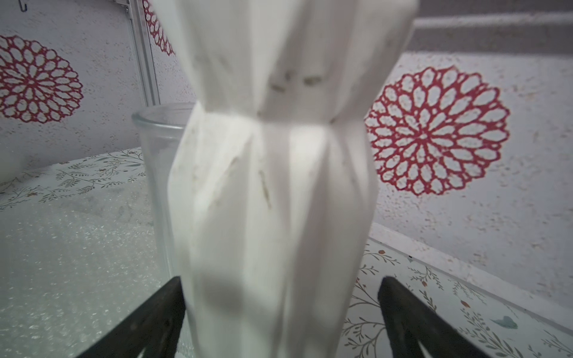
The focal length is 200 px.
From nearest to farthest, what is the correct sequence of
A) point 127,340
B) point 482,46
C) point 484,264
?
point 127,340, point 482,46, point 484,264

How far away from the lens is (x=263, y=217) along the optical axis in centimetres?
4.7

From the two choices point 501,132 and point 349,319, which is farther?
point 501,132

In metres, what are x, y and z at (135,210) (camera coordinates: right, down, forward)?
(-0.264, 0.057, 0.355)

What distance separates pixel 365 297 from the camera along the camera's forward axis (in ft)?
0.81

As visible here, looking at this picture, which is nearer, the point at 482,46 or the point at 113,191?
the point at 482,46

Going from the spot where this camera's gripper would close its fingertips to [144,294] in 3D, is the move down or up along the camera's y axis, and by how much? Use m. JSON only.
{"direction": "down", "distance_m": 0.076}

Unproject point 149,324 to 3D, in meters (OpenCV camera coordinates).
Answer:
(-0.048, 0.049, 0.070)

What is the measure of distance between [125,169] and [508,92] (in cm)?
69.4

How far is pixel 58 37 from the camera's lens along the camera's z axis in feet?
1.55

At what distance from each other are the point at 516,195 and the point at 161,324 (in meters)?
0.39

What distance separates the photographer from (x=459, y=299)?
0.25 meters

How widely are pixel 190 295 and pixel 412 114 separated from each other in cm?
33.2

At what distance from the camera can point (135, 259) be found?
0.27m

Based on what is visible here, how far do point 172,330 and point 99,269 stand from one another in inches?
10.00

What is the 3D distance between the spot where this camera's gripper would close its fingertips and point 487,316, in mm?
297

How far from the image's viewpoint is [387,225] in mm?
356

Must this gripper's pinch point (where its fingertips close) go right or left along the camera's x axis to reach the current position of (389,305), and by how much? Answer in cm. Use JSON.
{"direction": "right", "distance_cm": 4.6}

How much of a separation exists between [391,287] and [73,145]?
78.1 centimetres

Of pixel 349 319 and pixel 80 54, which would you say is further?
pixel 80 54

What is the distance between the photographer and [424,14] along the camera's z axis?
0.824 feet

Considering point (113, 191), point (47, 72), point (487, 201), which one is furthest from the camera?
point (47, 72)

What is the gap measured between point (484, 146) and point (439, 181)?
64 millimetres

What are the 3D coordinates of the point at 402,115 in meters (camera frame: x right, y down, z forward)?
(0.175, -0.083, 0.296)

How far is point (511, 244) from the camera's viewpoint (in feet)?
0.88

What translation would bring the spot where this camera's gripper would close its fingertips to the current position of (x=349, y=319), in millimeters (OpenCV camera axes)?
(72, 99, 127)

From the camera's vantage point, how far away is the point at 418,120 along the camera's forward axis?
287 mm
